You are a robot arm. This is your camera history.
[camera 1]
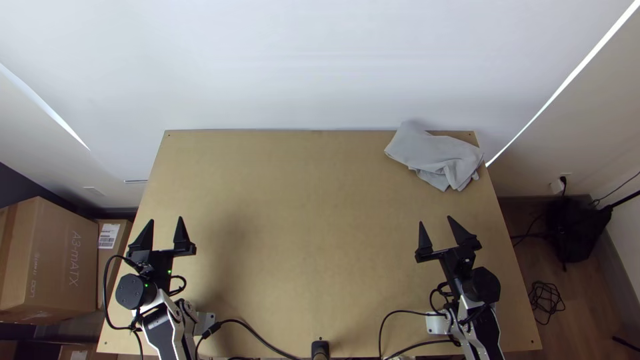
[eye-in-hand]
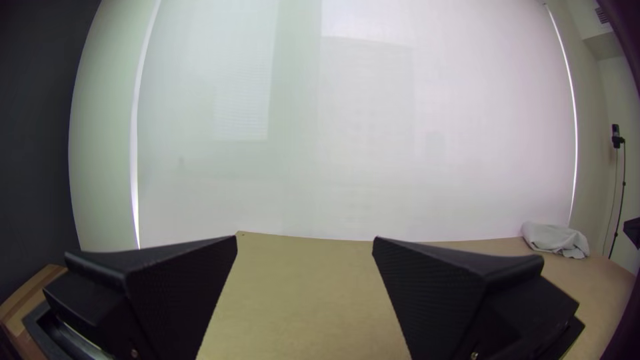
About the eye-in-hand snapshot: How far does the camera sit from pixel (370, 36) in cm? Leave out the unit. 51.4
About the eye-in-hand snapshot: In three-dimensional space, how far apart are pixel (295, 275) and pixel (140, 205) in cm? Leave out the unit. 58.3
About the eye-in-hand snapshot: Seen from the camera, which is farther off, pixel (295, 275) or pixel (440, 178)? pixel (440, 178)
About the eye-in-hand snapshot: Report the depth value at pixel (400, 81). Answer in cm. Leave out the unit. 52.4
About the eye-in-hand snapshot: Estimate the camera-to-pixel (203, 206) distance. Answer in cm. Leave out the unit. 59.6
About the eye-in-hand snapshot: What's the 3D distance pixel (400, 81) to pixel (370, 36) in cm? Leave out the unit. 15.2
